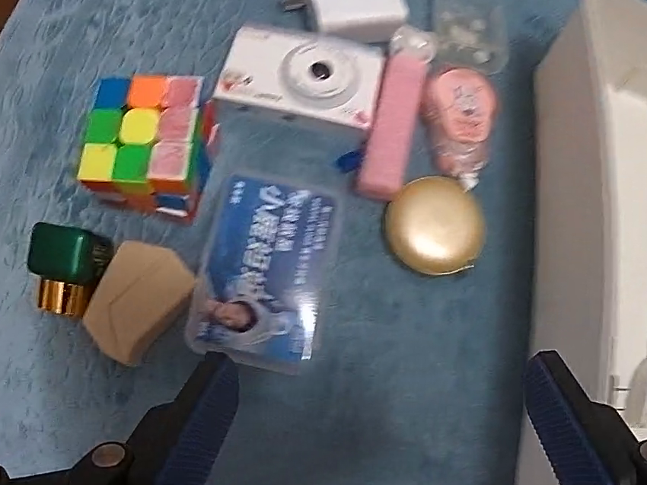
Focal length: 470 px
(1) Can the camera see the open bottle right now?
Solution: no
(2) Locate a pink bar with one point.
Solution: x=393, y=131
(3) Where in the image do you see the bin, and how far from the camera (in inches)?
Solution: x=574, y=184, 9 inches
(4) Point to the tan block.
Solution: x=138, y=303
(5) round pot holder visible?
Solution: no
